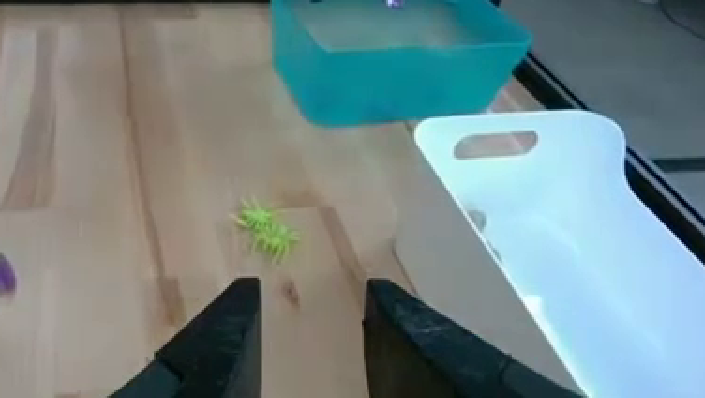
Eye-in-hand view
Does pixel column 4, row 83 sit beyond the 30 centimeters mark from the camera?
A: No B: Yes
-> B
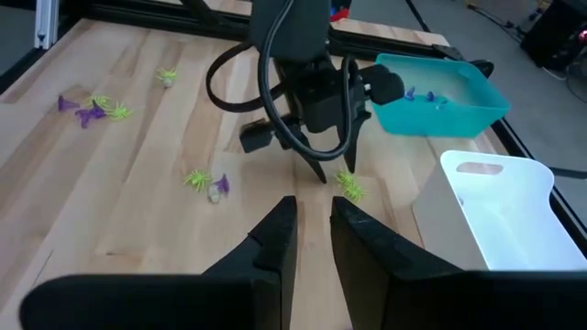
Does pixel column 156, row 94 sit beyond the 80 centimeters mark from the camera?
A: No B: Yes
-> A
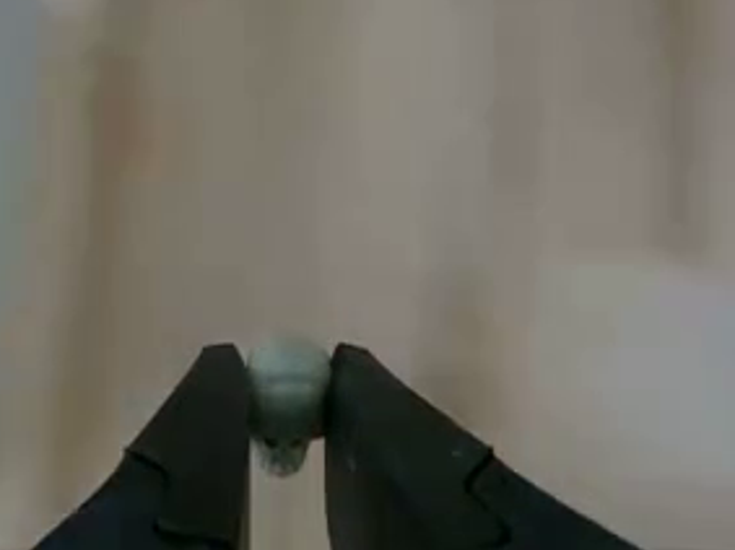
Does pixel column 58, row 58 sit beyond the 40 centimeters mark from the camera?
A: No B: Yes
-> A
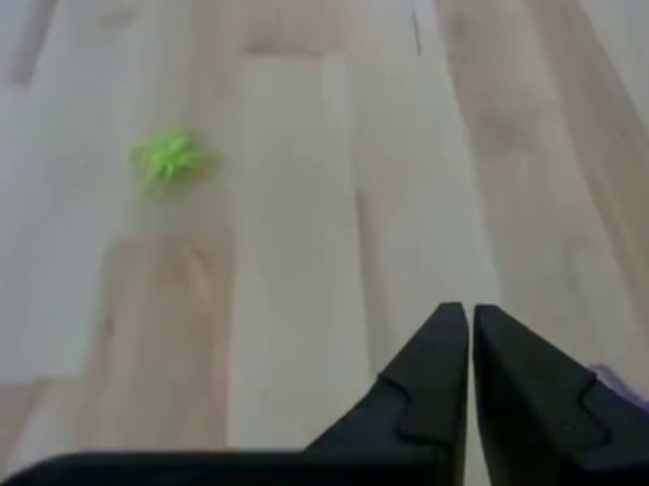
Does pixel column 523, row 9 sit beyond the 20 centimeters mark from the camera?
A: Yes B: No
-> A
